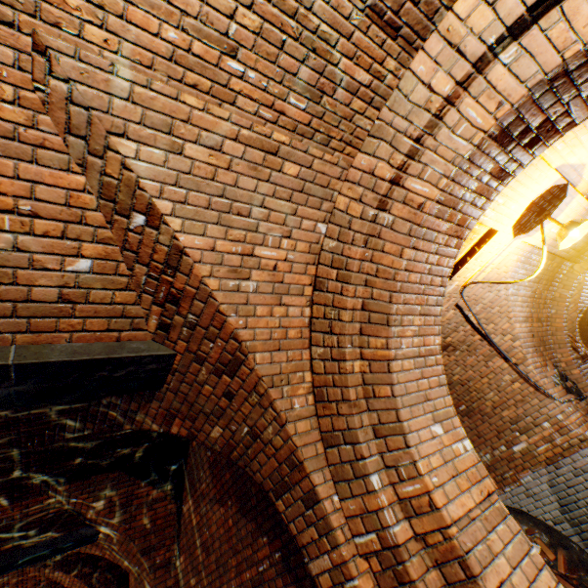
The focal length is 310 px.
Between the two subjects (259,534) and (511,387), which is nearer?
(259,534)

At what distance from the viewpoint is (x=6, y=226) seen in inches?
67.6

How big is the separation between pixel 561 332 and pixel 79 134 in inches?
332

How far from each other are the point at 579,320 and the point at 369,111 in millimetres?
9251

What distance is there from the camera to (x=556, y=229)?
4616 millimetres

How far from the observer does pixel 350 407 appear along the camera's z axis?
7.71 ft

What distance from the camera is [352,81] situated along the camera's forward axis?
208cm

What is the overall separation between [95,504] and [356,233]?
5581mm

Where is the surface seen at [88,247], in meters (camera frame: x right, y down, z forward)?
(-1.33, -0.30, 1.99)

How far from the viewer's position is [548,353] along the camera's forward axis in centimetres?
637

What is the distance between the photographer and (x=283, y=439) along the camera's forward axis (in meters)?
2.51

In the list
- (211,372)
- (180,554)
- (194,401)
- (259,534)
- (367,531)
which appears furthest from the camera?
(180,554)

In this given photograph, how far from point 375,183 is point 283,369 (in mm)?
1604

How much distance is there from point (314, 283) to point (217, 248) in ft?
3.16

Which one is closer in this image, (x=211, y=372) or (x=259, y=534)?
(x=211, y=372)

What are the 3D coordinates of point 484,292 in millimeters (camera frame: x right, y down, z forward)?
(3159, -31, 5228)

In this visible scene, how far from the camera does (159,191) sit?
189 cm

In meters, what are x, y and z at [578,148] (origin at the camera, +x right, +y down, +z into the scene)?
(3.11, -1.59, 3.43)

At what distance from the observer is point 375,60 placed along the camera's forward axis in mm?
2033

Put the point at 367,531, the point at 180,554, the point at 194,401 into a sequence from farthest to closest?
the point at 180,554 → the point at 194,401 → the point at 367,531

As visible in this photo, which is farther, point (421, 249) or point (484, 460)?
point (484, 460)

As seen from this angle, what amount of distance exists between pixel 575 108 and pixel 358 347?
2024 mm

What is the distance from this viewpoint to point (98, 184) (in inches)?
70.9
